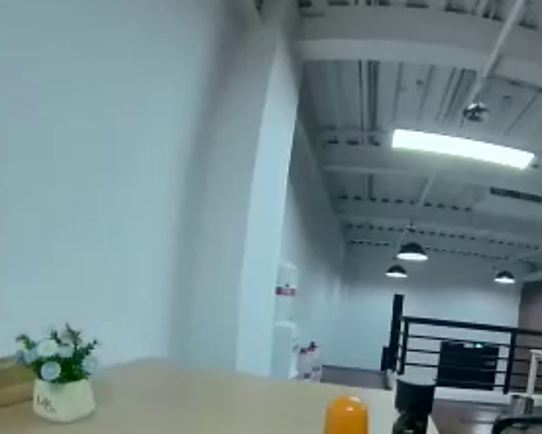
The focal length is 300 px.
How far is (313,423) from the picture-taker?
497 mm

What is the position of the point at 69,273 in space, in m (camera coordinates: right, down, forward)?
(-0.580, 0.125, 0.795)

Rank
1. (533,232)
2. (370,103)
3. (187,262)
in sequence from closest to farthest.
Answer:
(187,262), (370,103), (533,232)

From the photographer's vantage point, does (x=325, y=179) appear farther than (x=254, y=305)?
Yes

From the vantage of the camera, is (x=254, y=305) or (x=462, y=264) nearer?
(x=254, y=305)

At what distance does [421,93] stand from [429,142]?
649 millimetres

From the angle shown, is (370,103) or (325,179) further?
(325,179)

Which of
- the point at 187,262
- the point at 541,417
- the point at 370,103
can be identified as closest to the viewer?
the point at 541,417

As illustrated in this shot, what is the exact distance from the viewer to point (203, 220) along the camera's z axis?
4.871 ft

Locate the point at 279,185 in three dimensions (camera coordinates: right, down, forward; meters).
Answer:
(0.050, -0.188, 1.834)

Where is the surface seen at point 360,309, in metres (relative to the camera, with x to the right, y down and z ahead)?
(1.344, 1.357, 4.191)

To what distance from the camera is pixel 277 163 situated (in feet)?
5.917

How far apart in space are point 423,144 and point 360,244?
98.37 inches

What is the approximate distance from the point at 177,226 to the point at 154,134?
38.4 centimetres

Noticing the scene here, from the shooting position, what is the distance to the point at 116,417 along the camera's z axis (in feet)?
1.556

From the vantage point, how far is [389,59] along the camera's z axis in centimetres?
187.3

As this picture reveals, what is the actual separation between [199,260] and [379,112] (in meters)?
2.428

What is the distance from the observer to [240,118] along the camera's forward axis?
159.2cm

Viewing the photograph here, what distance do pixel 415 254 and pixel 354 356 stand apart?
1.823 meters

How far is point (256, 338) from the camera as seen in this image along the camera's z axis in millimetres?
1470

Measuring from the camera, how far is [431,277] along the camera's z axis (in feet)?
13.195

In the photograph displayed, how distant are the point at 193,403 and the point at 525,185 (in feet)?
13.146

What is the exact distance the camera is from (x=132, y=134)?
1.066m
